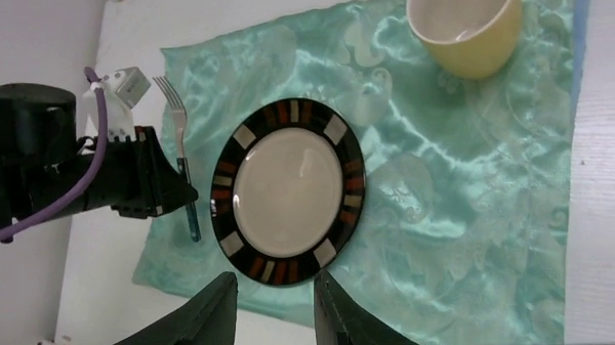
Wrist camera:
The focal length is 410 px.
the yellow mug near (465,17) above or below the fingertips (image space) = Above.
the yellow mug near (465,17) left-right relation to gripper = Right.
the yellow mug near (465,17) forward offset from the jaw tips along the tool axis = 0.29 m.
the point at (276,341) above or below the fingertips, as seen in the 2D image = Below.
